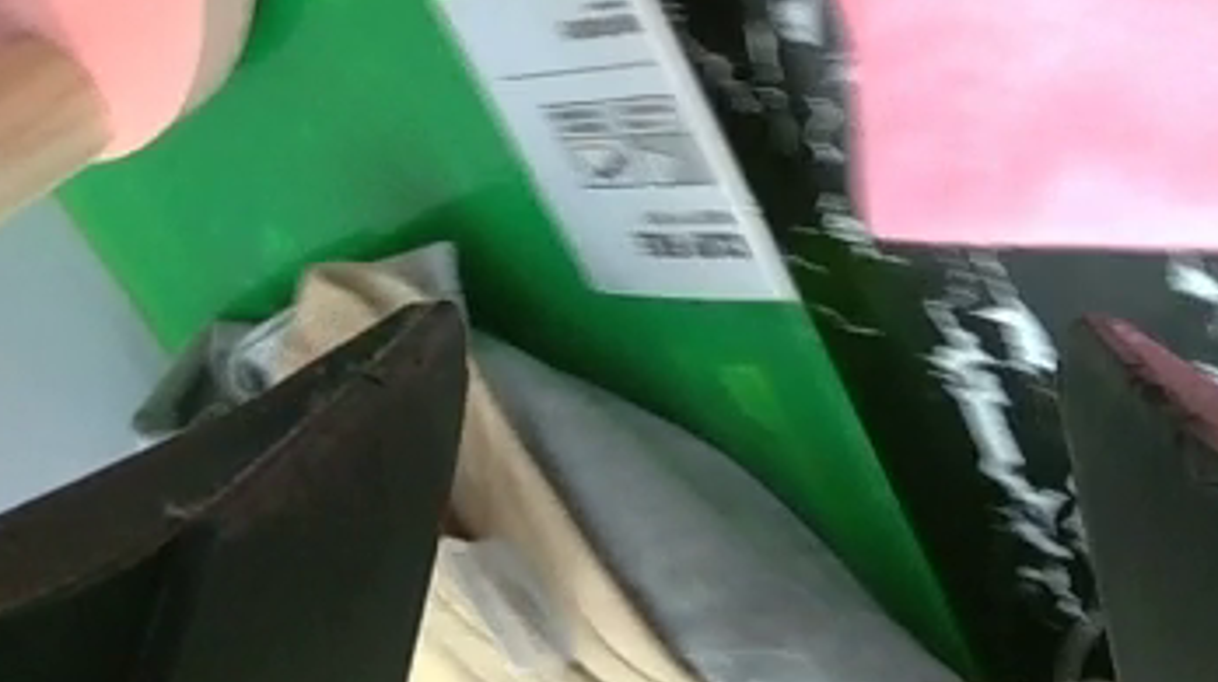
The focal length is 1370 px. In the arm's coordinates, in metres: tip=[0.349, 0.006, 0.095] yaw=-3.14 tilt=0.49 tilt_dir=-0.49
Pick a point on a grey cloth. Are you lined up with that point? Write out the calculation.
Grey cloth: pixel (729, 578)
Going straight down, the gripper lands at: (991, 10)
Offset right in the image ≈ -0.027 m
Offset up in the image ≈ -0.112 m
Image right, in the arm's axes = (cos(yaw), sin(yaw)) = (cos(-3.14), sin(-3.14)) = (-1.000, -0.002)
Image up, in the arm's axes = (-sin(yaw), cos(yaw)) = (0.002, -1.000)
Move = offset right · image right + offset up · image up = -0.027 · (-1.000, -0.002) + (-0.112) · (0.002, -1.000) = (0.027, 0.112) m
Target = tip + move = (0.349, 0.006) + (0.027, 0.112) = (0.376, 0.118) m
Distance to move = √(0.027² + 0.112²) = 0.115 m
Lined up (within 0.02 m)? 0.115 ≥ 0.02, so no
